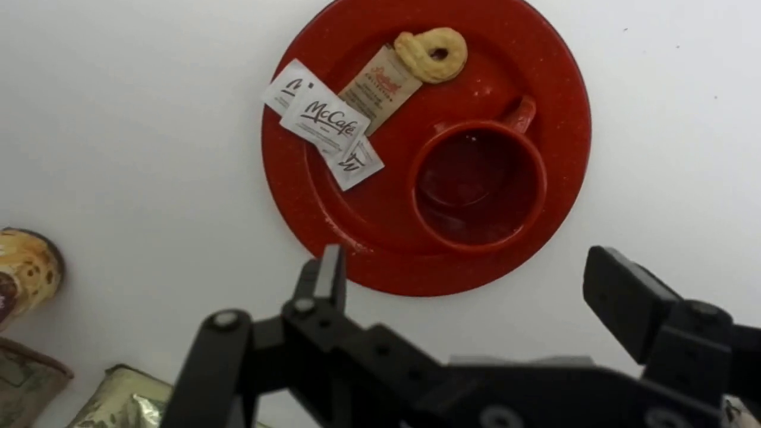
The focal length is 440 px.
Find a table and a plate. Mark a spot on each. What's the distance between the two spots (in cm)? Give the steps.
Table: pixel (148, 178), depth ≈ 39.2 cm
Plate: pixel (286, 195), depth ≈ 37.8 cm
Offset in the image plane ≈ 12.8 cm
Depth offset = 39.2 - 37.8 = 1.4 cm
Total distance = sqrt(offset in the image plane^2 + depth offset^2) = sqrt(12.8^2 + 1.4^2) = 12.9 cm
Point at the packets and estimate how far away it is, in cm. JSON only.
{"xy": [326, 119], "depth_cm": 35.7}
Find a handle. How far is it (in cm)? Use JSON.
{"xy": [522, 113], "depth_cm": 29.8}
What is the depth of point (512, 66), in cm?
33.7
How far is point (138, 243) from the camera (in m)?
0.413
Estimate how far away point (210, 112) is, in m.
0.371
